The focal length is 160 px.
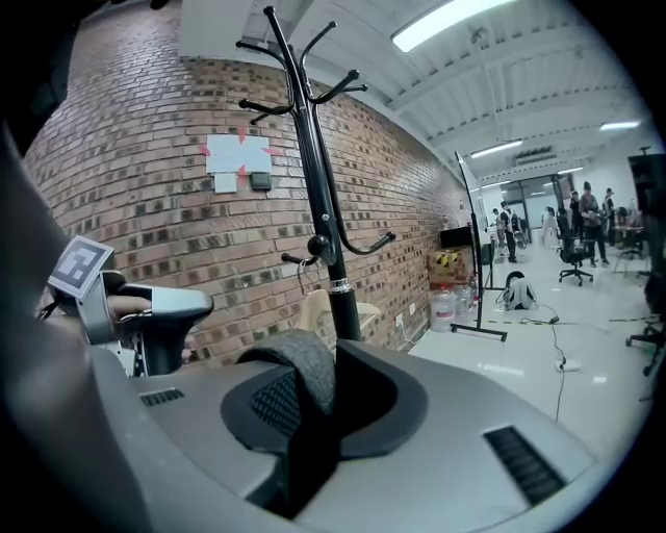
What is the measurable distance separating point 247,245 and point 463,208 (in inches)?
119.82

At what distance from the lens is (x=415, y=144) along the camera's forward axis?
1.62 metres

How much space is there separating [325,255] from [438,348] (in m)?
1.57

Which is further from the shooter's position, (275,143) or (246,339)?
(275,143)

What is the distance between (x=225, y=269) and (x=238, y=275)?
2.26 inches

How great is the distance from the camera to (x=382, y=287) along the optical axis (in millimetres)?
1038

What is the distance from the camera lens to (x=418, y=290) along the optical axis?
1.35 metres

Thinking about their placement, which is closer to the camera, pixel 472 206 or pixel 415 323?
pixel 472 206

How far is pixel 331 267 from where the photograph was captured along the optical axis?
270mm

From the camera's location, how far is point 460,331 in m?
1.27

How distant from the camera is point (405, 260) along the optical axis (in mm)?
1218

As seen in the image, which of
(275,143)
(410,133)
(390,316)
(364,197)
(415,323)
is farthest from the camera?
(410,133)

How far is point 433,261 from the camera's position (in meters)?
1.41

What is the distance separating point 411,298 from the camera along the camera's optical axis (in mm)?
1265

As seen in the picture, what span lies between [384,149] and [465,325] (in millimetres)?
1889

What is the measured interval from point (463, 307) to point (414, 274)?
0.75m

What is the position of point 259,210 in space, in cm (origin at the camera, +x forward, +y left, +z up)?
(61.0, 30.5, 23.1)

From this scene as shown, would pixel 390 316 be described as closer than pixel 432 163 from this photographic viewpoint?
Yes

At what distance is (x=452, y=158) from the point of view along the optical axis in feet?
8.29

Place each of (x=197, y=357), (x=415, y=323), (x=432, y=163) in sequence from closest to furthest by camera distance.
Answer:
(x=197, y=357), (x=415, y=323), (x=432, y=163)

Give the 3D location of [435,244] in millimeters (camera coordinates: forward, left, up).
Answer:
(1638, -1216, 249)

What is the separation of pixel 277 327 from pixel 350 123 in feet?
4.68

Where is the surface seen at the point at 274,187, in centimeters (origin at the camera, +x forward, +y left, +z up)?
(64.5, 26.1, 35.1)
